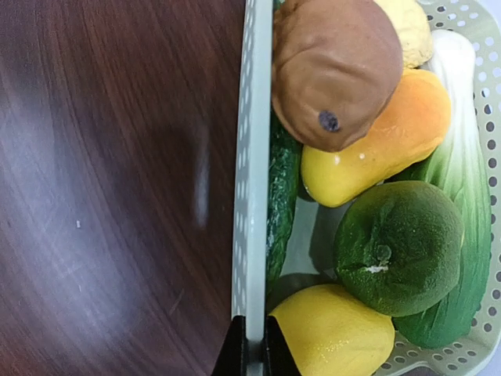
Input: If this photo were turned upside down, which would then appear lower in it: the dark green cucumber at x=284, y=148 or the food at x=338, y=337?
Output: the dark green cucumber
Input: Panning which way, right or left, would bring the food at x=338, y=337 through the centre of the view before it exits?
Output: right
